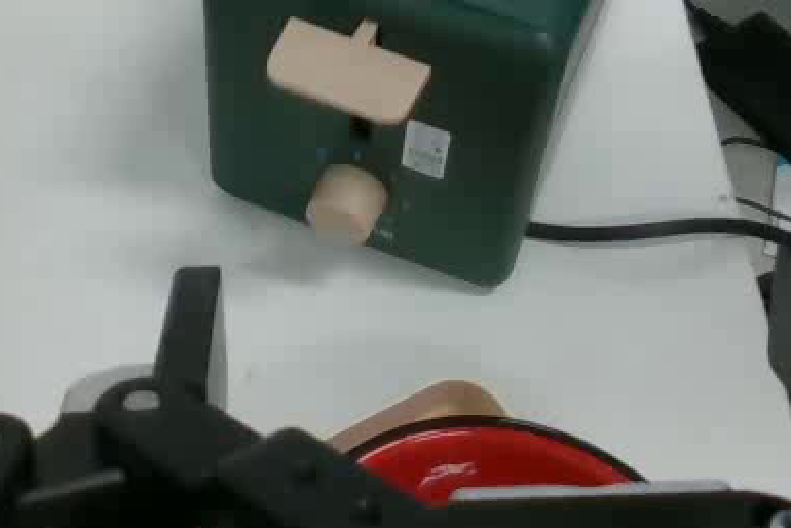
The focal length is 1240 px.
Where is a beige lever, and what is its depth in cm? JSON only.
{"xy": [335, 70], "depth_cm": 39.8}
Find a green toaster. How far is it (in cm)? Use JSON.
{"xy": [399, 29], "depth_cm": 40.4}
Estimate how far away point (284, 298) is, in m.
0.512
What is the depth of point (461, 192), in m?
0.460
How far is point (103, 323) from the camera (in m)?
0.503
